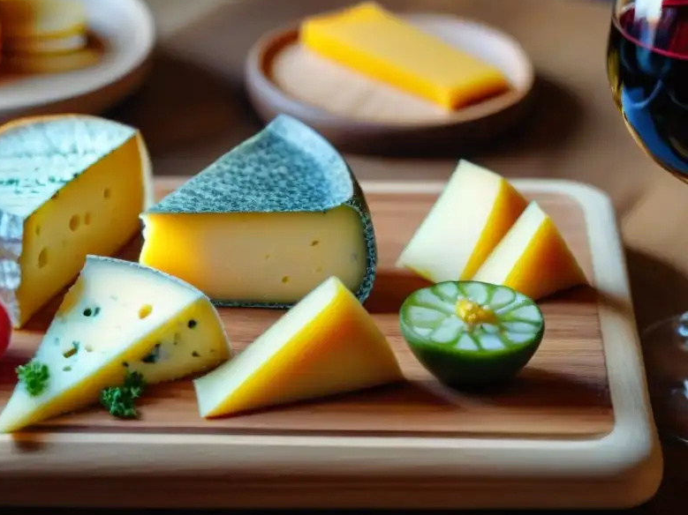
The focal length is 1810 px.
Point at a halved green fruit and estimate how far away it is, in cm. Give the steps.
Position in the image: (472, 331)
Endpoints: (399, 324), (542, 338)
Span in the image = sqrt((542 - 399)**2 + (338 - 324)**2) = 144 px
Real span ~ 5.0 cm
Depth = focal length * real span / span in the image = 1810 * 5.0 / 144 = 62.8 cm
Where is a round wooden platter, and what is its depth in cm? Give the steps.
Position in the image: (383, 103)
Endpoints: (247, 90), (527, 95)
Span in the image = sqrt((527 - 247)**2 + (95 - 90)**2) = 280 px
Real span ~ 13.1 cm
Depth = focal length * real span / span in the image = 1810 * 13.1 / 280 = 84.7 cm
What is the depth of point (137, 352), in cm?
63.1
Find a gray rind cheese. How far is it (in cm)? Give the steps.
Position in the image: (267, 221)
Endpoints: (146, 242), (368, 207)
Span in the image = sqrt((368 - 146)**2 + (242 - 207)**2) = 225 px
Real span ~ 8.6 cm
Depth = focal length * real span / span in the image = 1810 * 8.6 / 225 = 69.2 cm
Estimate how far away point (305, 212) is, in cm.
68.5
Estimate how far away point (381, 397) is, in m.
0.629
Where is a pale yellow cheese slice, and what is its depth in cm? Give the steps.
Position in the image: (303, 357)
Endpoints: (198, 399), (377, 328)
Span in the image = sqrt((377 - 198)**2 + (399 - 328)**2) = 193 px
Real span ~ 6.6 cm
Depth = focal length * real span / span in the image = 1810 * 6.6 / 193 = 61.9 cm
